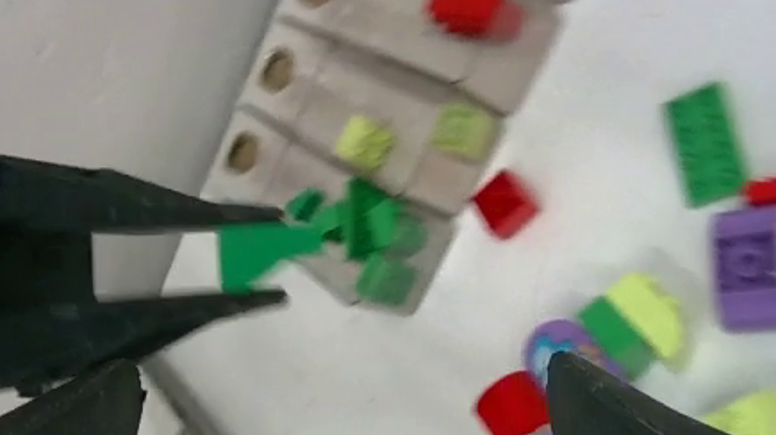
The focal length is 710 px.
Give me the range from the camera to the dark green lego at pixel (714, 175).
36.7 cm
Lateral offset, tool tip to the dark green lego at pixel (714, 175)?
18.8 cm to the right
How far are you from the purple brick at pixel (750, 255)? Measure from the fingertips.
27.0 cm
